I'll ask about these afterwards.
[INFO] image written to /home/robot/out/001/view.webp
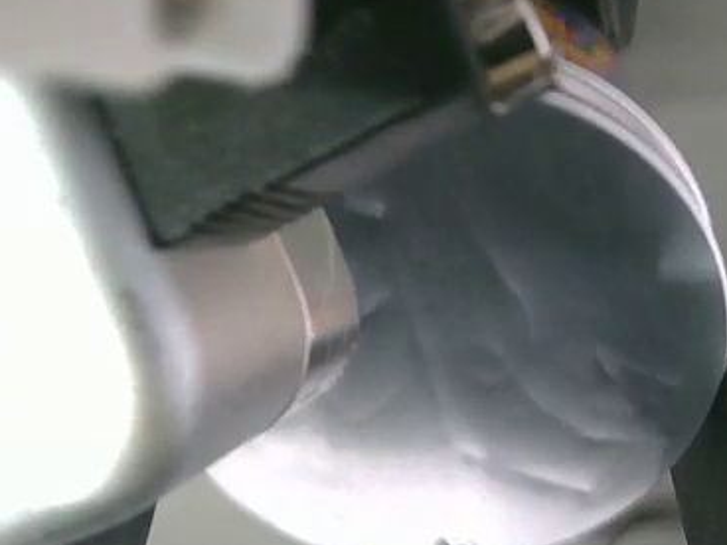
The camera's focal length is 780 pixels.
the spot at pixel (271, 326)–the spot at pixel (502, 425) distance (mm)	70
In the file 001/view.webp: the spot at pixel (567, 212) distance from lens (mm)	92
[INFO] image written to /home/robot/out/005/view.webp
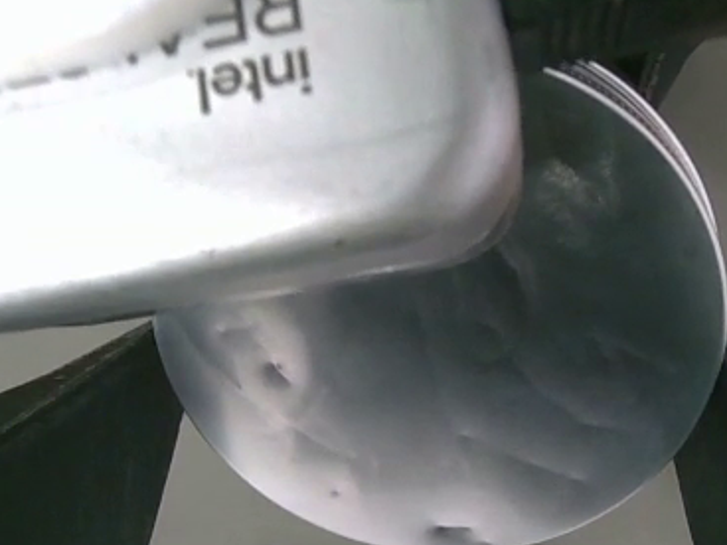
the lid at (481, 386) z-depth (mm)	115
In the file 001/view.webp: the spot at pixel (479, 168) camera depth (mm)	92
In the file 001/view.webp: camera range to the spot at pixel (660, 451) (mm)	106
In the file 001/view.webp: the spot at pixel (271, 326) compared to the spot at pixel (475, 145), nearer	spot at pixel (271, 326)
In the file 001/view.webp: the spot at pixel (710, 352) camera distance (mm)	99
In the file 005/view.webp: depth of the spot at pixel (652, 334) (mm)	108
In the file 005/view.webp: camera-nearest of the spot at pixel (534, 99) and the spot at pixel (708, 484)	spot at pixel (534, 99)
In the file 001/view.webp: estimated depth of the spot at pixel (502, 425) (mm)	107
